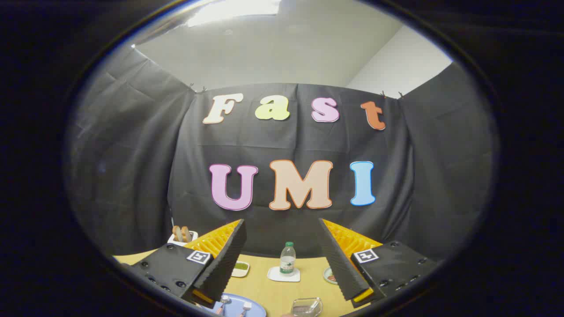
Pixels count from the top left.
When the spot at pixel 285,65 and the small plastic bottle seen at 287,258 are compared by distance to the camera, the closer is the small plastic bottle seen at 287,258.
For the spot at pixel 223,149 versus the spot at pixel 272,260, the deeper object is the spot at pixel 223,149.
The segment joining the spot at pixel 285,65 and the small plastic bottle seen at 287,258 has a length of 245.1 centimetres.
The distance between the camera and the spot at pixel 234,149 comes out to 84.8 centimetres.
